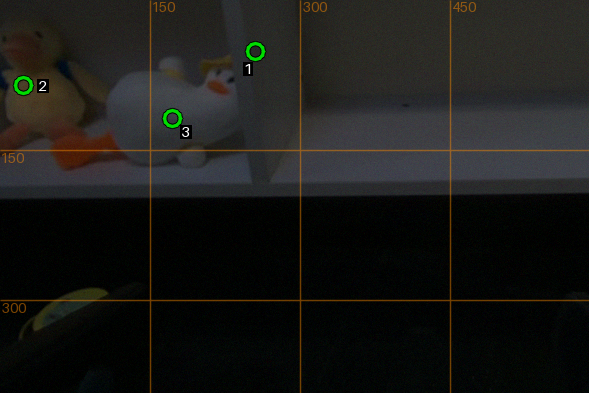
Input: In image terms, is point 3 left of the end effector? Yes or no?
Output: Yes
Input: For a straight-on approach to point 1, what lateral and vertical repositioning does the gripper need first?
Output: Move 2.9 inches to the left and 0.2 inches up.
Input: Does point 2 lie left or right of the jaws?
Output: Looks like left.
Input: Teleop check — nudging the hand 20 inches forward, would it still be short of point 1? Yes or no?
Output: No
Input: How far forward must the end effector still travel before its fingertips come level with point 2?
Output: Around 12.0 inches forward.
